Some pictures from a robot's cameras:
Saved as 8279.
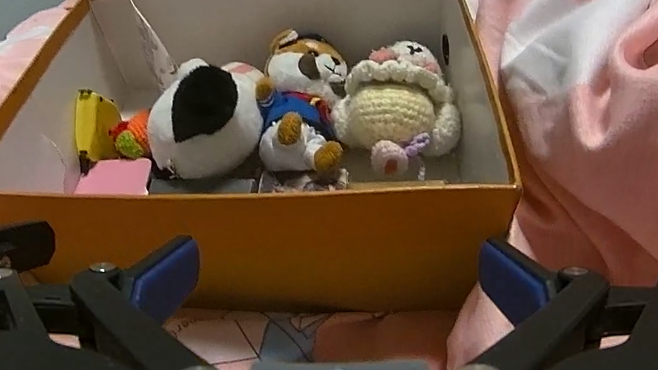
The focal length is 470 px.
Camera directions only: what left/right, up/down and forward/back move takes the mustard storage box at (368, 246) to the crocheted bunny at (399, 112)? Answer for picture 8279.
2.1 centimetres right, 5.9 centimetres up and 7.1 centimetres forward

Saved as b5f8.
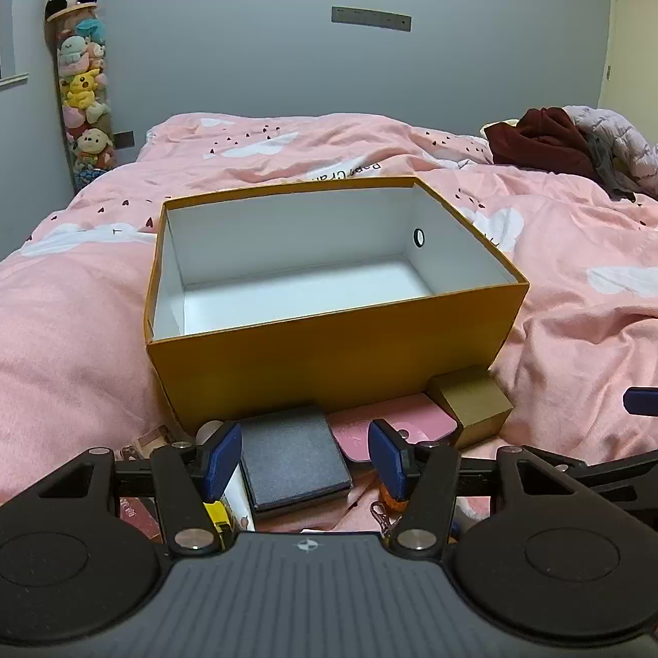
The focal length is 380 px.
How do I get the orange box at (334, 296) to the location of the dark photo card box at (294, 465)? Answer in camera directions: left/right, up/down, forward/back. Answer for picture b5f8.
3.9 centimetres left, 13.4 centimetres down and 17.1 centimetres back

